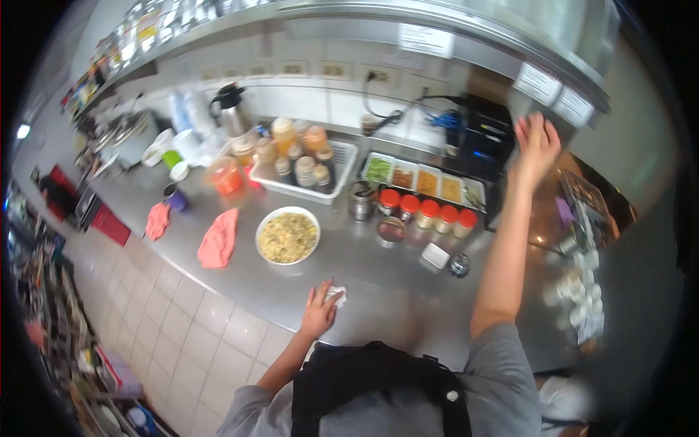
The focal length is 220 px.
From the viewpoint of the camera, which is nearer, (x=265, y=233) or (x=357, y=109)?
(x=265, y=233)

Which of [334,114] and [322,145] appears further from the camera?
[334,114]

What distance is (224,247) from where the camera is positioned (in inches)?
27.15

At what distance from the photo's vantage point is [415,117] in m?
0.709

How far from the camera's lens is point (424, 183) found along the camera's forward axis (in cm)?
79.5

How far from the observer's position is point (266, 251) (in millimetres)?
643

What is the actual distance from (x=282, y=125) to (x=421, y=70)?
1.664 feet

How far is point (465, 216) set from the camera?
699 mm

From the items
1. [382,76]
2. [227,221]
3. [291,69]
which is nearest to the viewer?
[382,76]

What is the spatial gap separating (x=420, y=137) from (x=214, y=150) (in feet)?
2.921

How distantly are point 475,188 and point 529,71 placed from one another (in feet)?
2.039

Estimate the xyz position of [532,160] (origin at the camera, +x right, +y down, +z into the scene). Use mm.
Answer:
(282, -85, 251)

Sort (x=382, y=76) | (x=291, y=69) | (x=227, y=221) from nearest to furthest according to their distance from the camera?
(x=382, y=76)
(x=291, y=69)
(x=227, y=221)

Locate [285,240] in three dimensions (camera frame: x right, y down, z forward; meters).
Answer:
(-0.192, 0.075, 0.647)

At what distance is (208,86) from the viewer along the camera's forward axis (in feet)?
2.392

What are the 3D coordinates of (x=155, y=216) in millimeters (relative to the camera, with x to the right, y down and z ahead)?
(-885, 7, 728)

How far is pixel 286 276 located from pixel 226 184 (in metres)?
0.482

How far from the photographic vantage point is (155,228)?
27.57 inches

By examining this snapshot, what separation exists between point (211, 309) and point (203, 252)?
1106 mm

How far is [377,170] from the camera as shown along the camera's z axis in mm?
787

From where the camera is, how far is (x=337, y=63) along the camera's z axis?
1.981 ft

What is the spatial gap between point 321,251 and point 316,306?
0.281 meters

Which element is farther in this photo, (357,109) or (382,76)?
(357,109)
